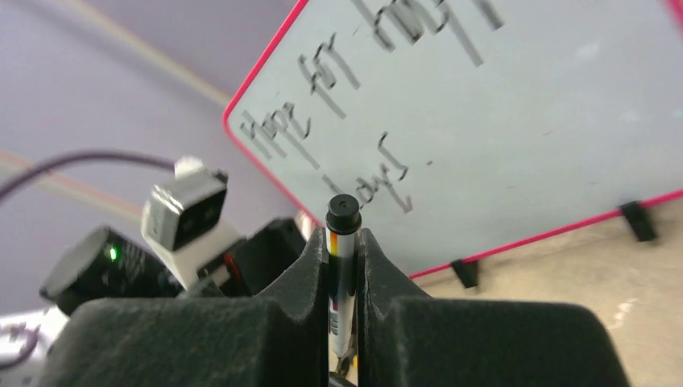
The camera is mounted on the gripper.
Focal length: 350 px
[request] I'd like to know which is nearer the camera: pixel 337,235 or pixel 144,39.
[reply] pixel 337,235
[request] In three-dimensional space, how far apart are pixel 72,294 and the marker at 342,216? Report lengths in cm.
[reply] 23.0
[request] Estimate the real-world distance between pixel 431,276 and pixel 163,242. Report lengths in cm.
[reply] 29.4
[request] Give the depth of the marker at 342,216 relative to the camera. Report lengths in cm.
[reply] 10.1
[request] How far does the camera sit from pixel 661,332? Report lengths in cm.
[reply] 23.0
[request] Determine whether pixel 163,242 is positioned at a distance of less than 9 cm from the camera. True or false?
[reply] False
[request] Measure pixel 337,235 to pixel 144,39, straight line. Report lengths in cm.
[reply] 79.2
